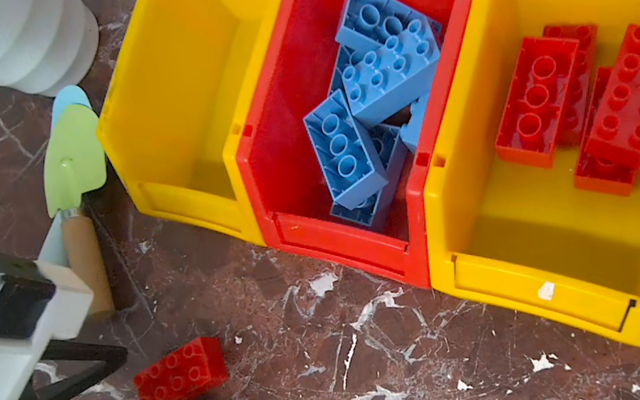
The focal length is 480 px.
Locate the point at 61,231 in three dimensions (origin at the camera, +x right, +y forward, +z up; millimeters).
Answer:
(-203, 445, -28)

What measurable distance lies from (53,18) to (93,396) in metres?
0.301

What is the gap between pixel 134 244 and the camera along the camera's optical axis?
44.4 centimetres

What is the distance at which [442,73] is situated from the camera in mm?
251

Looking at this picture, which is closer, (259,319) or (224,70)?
(259,319)

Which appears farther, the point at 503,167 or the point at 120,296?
the point at 120,296

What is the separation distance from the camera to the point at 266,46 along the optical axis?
12.43 inches

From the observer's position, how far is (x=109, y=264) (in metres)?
0.452

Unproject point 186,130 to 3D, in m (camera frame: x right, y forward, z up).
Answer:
(-0.099, 0.418, 0.047)

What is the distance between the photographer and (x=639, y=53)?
234 mm

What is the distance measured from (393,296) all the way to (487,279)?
0.270 ft

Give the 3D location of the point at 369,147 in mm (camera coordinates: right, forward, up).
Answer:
(32, 299, 28)

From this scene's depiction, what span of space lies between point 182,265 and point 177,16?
0.571 feet

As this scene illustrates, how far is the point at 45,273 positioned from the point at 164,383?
0.128m

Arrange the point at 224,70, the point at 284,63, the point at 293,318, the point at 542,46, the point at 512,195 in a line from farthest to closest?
the point at 224,70
the point at 293,318
the point at 284,63
the point at 512,195
the point at 542,46

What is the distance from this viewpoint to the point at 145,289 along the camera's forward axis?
425mm

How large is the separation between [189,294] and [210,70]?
16.8cm

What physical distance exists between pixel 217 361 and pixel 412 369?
146mm

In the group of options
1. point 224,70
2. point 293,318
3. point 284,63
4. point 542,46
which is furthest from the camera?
point 224,70

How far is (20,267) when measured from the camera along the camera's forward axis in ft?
0.887

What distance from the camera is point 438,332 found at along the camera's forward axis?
0.957ft

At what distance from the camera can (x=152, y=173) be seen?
40.0 cm

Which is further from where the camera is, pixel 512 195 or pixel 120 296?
pixel 120 296
